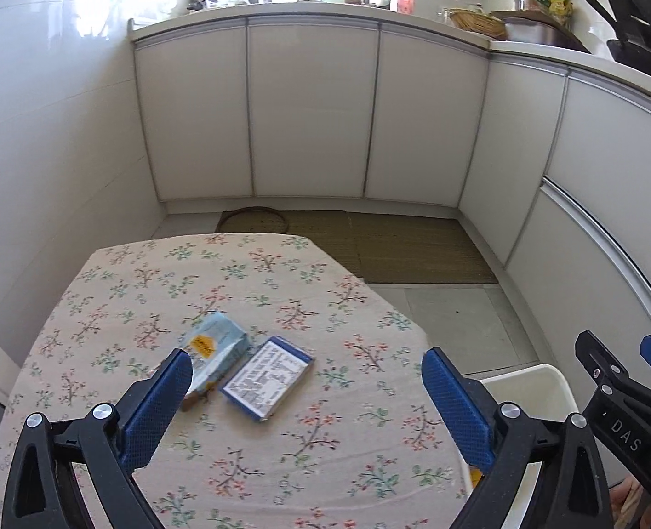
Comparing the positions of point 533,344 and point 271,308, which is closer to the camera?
point 271,308

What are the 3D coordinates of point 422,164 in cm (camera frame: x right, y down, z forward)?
(34.9, -35.6, 92.9)

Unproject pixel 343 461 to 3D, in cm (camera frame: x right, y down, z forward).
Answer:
(2.0, 18.9, 22.5)

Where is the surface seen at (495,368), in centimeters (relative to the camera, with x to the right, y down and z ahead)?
(43.6, 25.6, 59.0)

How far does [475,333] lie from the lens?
2.214 feet

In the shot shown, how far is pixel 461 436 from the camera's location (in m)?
0.071

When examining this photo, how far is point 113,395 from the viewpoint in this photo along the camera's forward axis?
0.790ft

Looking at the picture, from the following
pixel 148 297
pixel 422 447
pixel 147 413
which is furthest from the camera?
pixel 148 297

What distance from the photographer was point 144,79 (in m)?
0.645

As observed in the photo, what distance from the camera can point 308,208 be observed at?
1.055 m

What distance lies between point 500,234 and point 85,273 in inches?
42.51

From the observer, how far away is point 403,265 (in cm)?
87.1

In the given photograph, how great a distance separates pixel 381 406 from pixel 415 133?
0.864 metres

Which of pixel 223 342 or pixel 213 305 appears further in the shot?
pixel 213 305

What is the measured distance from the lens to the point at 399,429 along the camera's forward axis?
25.3 centimetres

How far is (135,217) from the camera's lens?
0.799 m

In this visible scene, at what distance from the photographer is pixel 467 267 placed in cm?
88.7

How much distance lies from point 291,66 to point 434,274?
0.775 meters

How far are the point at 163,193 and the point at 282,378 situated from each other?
3.159 ft

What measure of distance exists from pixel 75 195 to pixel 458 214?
1.321 m

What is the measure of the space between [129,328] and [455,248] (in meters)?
0.990

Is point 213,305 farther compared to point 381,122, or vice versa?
point 381,122

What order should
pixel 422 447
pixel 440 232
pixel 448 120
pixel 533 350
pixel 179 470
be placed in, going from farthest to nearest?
pixel 440 232 → pixel 448 120 → pixel 533 350 → pixel 422 447 → pixel 179 470
